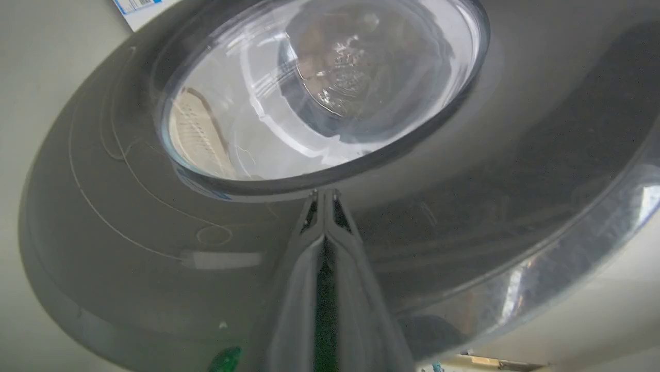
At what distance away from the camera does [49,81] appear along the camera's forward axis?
0.396 m

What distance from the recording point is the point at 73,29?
1.382 ft
